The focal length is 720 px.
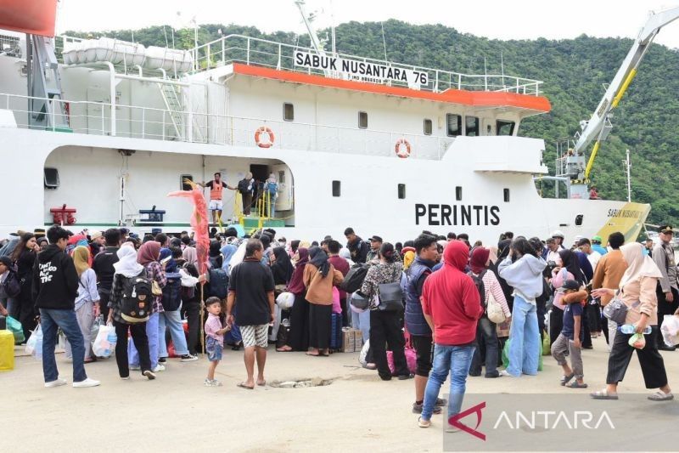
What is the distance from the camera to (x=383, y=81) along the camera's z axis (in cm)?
2064

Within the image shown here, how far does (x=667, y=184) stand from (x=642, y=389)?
5933 centimetres

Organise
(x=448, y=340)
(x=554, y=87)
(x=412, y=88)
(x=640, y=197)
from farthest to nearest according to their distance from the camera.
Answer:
(x=554, y=87) > (x=640, y=197) > (x=412, y=88) > (x=448, y=340)

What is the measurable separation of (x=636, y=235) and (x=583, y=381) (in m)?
18.8

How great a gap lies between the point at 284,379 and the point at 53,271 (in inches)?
109

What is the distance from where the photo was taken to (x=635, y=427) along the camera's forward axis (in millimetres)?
5766

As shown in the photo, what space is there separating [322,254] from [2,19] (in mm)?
9470

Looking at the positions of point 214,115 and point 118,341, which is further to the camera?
point 214,115

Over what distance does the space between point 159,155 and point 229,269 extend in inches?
294

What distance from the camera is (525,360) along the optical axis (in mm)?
8383

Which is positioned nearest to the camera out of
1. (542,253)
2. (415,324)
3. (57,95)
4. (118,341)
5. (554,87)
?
(415,324)

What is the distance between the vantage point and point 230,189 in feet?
57.3

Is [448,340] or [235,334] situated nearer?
[448,340]

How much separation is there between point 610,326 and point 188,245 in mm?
7132

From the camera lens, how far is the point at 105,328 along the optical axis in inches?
338

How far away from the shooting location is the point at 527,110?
2266 cm

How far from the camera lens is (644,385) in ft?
24.7

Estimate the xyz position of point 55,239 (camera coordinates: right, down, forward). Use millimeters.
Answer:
(-2979, 134, 7531)

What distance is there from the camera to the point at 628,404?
655cm

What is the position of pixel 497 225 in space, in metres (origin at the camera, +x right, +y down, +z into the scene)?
(4.69, -0.03, 21.25)

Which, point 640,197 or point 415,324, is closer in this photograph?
point 415,324

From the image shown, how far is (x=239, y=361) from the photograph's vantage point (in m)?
9.16

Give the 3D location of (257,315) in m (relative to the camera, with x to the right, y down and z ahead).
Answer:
(-0.85, 0.93, 7.46)
